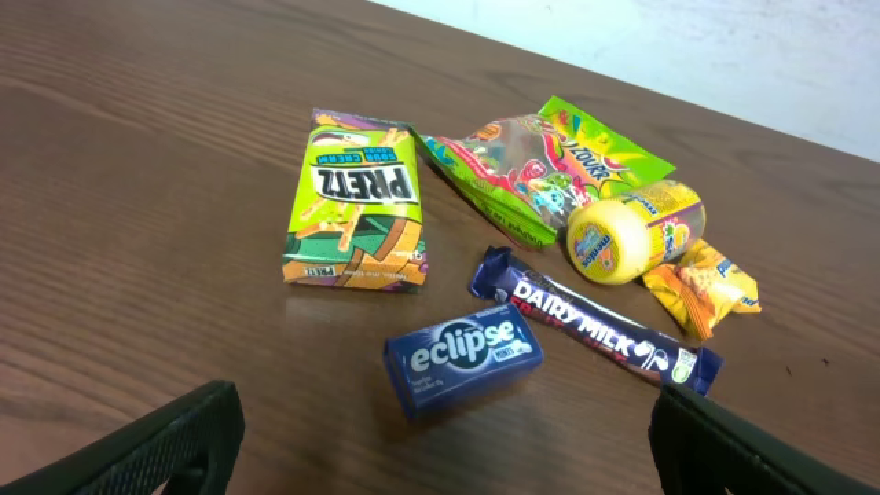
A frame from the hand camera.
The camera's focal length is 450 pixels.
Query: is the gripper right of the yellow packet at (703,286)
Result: no
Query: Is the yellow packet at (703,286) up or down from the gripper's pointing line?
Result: down
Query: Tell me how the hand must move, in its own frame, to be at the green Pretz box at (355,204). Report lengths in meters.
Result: left: 0.052; down: 0.021; forward: 0.179
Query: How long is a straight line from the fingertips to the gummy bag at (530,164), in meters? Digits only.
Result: 0.274
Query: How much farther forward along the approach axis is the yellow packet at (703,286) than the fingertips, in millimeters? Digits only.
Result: 167
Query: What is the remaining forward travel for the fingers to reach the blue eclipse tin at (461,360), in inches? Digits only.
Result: 4.1
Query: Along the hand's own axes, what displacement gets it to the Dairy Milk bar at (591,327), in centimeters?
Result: right: 8.6; down: 8.2; forward: 14.0
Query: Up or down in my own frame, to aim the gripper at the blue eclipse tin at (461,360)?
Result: down
